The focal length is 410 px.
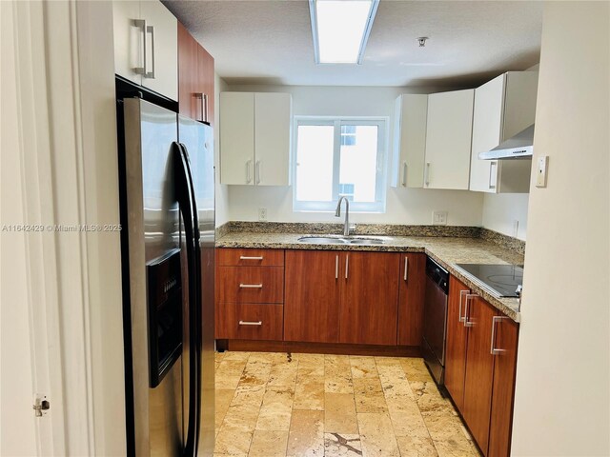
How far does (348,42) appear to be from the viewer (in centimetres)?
214

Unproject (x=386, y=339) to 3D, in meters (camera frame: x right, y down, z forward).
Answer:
(0.63, 0.85, 3.15)

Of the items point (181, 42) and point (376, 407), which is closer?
point (181, 42)

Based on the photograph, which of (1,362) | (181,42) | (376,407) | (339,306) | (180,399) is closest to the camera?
(1,362)

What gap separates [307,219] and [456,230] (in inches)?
52.7

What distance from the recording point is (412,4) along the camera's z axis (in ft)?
6.05

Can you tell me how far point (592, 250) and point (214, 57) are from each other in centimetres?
254

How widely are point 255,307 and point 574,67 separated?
2.52m

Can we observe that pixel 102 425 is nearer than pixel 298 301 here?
Yes

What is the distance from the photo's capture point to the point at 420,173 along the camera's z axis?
3.37 m

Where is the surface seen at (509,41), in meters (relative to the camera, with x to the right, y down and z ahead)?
(1.16, -1.06, 2.33)

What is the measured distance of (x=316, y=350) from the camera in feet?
10.7

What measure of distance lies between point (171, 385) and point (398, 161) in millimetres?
2745

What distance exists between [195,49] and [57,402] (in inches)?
76.8

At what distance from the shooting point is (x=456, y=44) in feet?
7.87

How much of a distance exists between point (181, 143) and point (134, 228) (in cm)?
35

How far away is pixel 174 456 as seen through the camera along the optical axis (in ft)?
3.82

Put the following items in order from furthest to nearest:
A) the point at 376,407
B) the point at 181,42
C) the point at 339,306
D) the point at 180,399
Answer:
the point at 339,306 > the point at 376,407 > the point at 181,42 > the point at 180,399

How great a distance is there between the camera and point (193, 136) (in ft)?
4.19

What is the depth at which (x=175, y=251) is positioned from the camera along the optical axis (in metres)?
1.09

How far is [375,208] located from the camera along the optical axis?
380 cm

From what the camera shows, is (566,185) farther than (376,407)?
No

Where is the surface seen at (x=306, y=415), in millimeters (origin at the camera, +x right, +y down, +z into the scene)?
(8, 1082, 2369)
